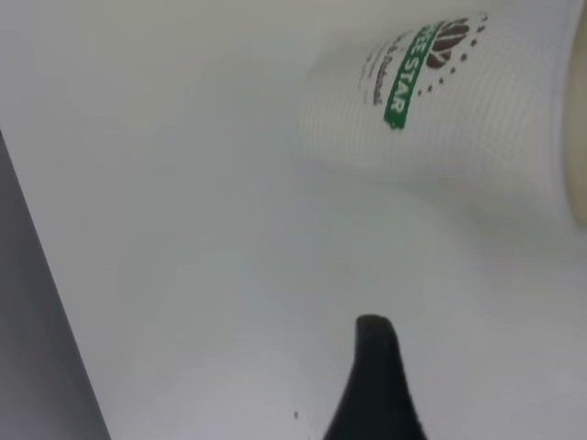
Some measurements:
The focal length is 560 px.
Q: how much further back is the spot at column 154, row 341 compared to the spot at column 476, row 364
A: 14.7 cm
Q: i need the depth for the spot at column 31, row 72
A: 48.1 cm
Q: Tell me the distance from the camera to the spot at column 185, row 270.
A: 42.0 cm
